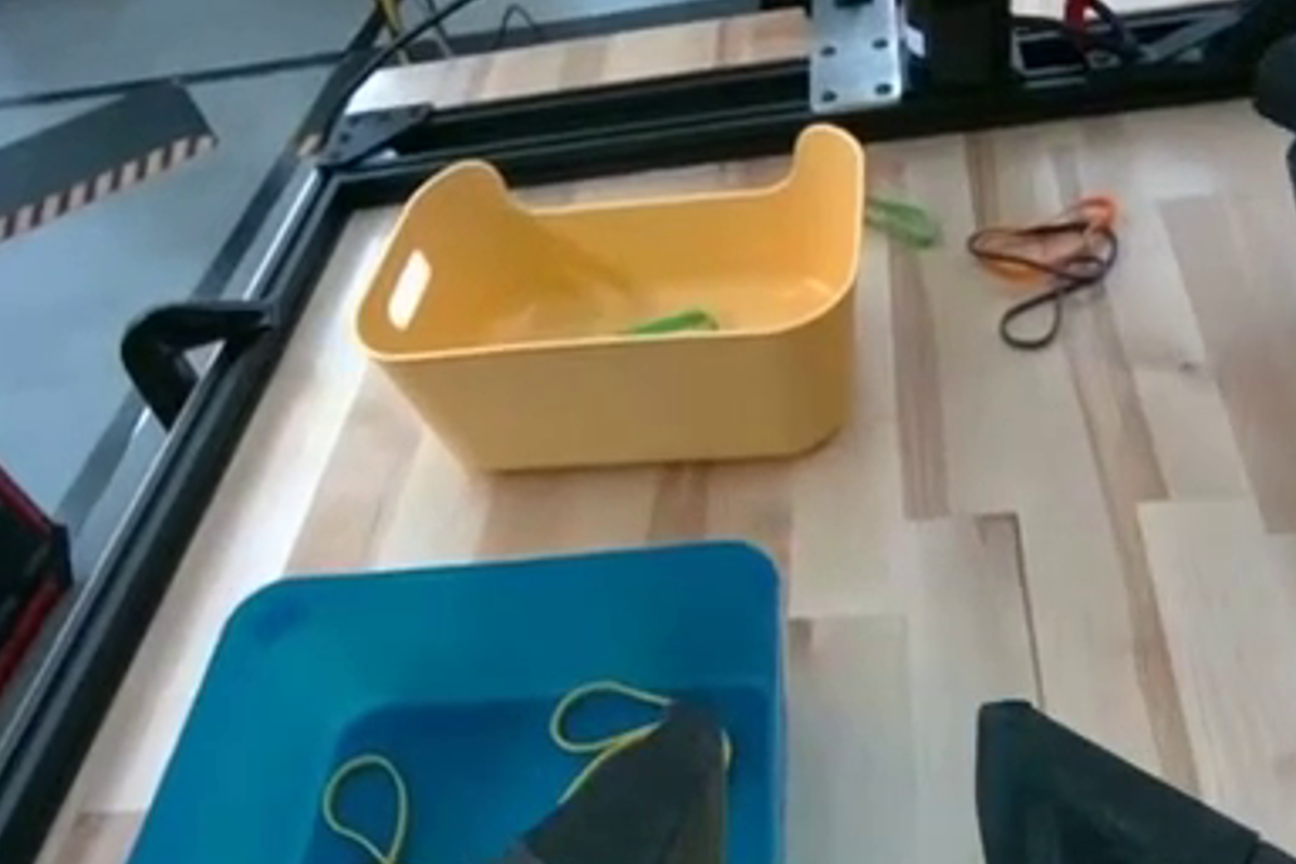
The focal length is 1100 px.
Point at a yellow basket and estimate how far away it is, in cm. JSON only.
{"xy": [511, 298], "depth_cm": 53.4}
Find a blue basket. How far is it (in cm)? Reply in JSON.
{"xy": [413, 666], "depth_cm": 38.9}
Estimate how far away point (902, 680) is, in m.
0.38
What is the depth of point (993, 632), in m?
0.39
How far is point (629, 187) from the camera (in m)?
0.62
